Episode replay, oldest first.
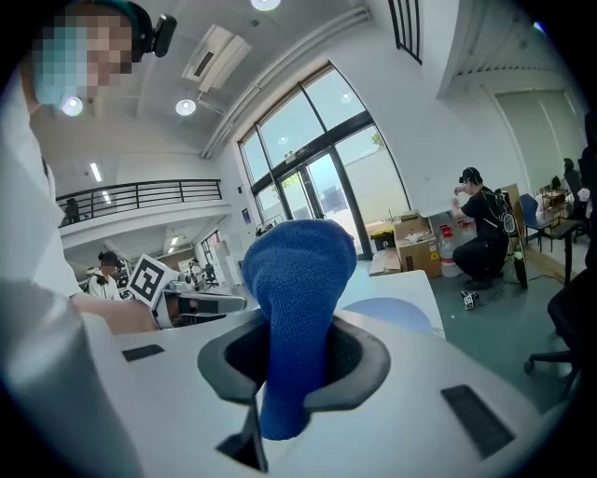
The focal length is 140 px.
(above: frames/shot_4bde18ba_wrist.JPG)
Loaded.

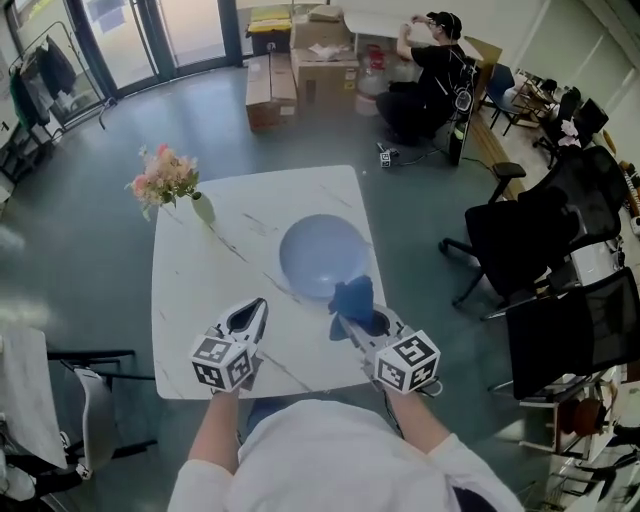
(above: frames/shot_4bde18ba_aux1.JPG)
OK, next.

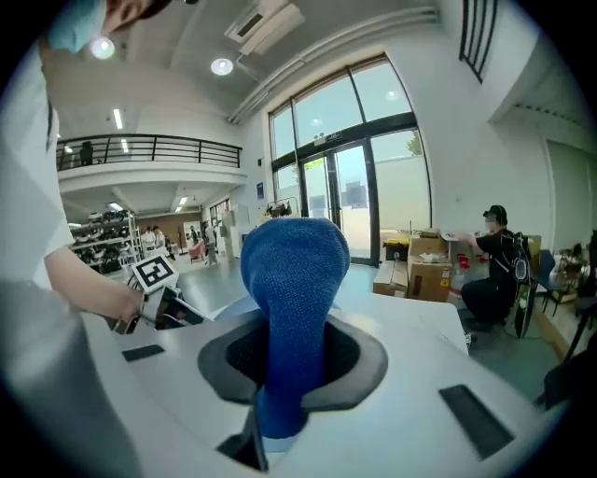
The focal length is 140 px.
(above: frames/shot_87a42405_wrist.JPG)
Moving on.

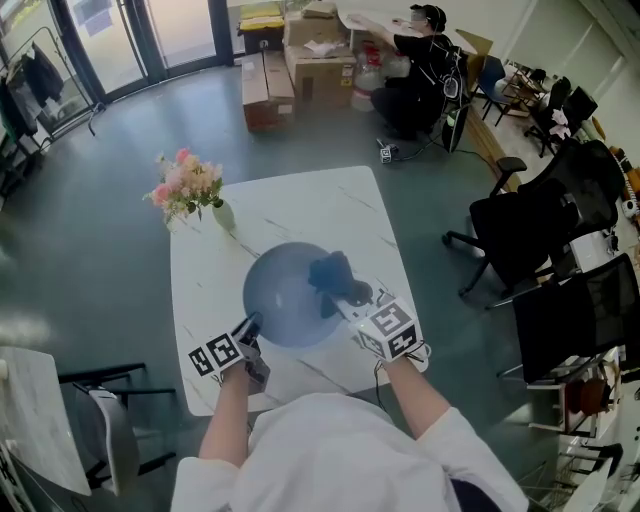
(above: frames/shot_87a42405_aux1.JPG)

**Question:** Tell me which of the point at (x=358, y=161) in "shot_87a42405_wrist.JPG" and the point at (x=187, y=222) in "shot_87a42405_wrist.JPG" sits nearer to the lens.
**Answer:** The point at (x=358, y=161) in "shot_87a42405_wrist.JPG" is the nearer one.

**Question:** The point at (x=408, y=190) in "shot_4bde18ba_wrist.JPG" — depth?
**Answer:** The camera is 177 cm from the point at (x=408, y=190) in "shot_4bde18ba_wrist.JPG".

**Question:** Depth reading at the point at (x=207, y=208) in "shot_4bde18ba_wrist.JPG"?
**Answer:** I'd estimate 386 cm.

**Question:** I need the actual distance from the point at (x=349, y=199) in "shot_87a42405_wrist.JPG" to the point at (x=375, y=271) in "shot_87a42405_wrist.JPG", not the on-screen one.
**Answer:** roughly 143 cm

